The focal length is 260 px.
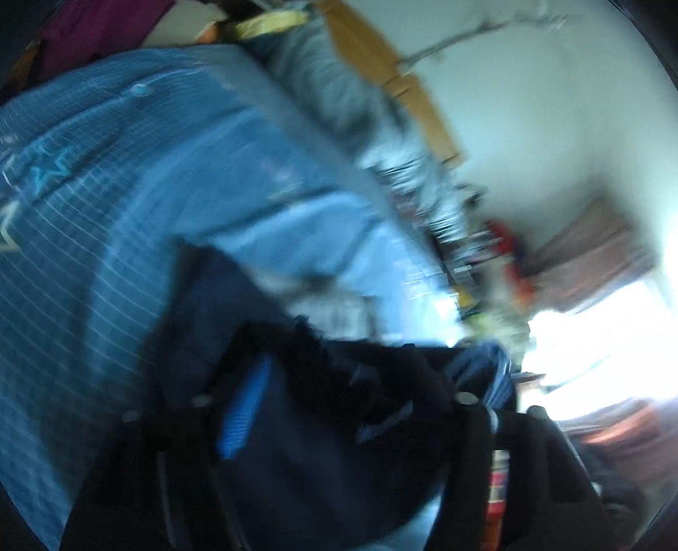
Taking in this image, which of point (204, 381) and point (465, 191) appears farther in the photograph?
point (465, 191)

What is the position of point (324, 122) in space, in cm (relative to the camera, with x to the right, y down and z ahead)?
(-4.8, -62.6, 85.6)

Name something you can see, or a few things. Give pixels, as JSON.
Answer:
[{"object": "blue checked bed cover", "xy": [106, 254]}, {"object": "navy garment", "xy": [297, 445]}]

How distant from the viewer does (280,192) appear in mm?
409

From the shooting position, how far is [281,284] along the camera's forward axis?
316 mm

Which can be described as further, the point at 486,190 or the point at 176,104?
the point at 486,190

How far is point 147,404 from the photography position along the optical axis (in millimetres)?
141

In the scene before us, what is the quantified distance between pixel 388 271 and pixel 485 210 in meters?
1.80

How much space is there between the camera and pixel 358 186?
0.82m

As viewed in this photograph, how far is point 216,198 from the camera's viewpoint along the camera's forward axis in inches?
11.04

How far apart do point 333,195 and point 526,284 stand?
181.4 cm

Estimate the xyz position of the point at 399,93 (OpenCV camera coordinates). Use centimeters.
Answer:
(37.1, -115.2, 121.7)

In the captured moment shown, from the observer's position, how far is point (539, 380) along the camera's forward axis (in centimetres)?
149.3

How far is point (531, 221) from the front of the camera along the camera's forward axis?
6.493ft

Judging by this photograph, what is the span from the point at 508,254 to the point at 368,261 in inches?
70.98

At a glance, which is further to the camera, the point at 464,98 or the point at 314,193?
the point at 464,98

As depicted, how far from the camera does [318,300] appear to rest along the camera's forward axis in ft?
1.16

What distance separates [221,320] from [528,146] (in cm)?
229.6
